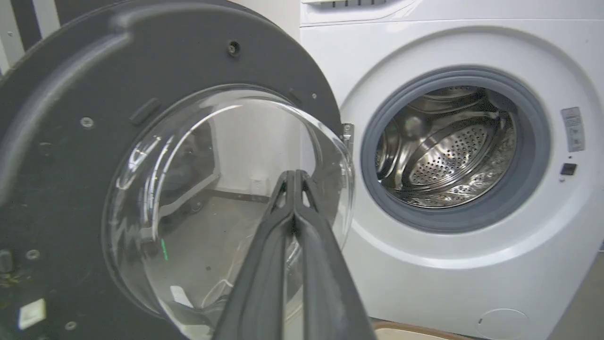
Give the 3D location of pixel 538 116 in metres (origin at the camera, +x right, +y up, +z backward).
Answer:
(0.416, 0.085, -0.377)

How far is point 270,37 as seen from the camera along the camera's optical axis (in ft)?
0.821

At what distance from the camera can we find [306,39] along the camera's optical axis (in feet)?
1.406

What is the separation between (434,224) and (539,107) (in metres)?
0.287

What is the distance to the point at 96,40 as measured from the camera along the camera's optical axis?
156mm

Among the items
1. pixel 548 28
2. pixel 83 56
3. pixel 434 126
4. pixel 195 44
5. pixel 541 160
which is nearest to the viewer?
pixel 83 56

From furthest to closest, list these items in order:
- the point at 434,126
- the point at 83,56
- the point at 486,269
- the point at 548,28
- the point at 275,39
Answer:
the point at 434,126
the point at 486,269
the point at 548,28
the point at 275,39
the point at 83,56

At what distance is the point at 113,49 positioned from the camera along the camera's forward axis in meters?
0.159

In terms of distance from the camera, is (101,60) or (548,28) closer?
(101,60)

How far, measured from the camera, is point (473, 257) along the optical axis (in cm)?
49.2

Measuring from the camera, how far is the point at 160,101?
0.187 m

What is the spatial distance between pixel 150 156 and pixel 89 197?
50 mm

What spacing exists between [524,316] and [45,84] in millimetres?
875

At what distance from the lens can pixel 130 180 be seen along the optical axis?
173 millimetres

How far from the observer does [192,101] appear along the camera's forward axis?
20.4 cm

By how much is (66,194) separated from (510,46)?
1.928ft

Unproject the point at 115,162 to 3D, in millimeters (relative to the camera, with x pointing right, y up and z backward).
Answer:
(-139, 2, -171)

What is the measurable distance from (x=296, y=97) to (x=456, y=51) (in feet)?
0.996

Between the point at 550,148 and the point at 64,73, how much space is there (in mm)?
661

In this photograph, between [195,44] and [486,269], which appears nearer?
[195,44]

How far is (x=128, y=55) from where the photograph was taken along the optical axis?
0.166 m

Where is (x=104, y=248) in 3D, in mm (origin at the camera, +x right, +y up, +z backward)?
(-149, -64, -171)

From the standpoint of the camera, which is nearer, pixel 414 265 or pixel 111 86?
pixel 111 86
